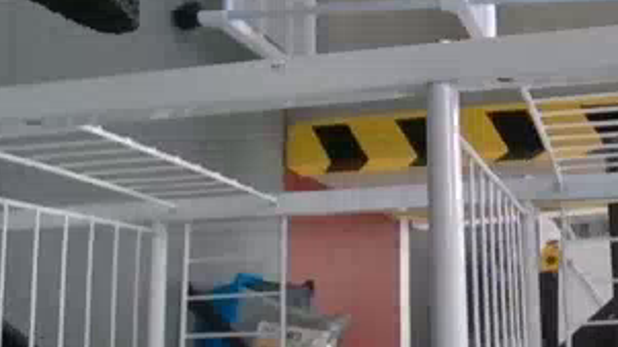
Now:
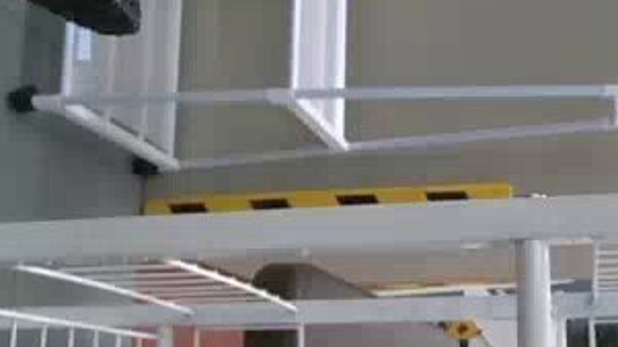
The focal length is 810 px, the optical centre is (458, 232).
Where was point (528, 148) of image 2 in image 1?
out of view
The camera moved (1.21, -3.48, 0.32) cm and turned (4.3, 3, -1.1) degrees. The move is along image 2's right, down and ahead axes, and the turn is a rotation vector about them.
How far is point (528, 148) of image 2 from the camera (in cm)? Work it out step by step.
In image 1: out of view, so can't triangulate
Depth by eye ~ 160.2 cm
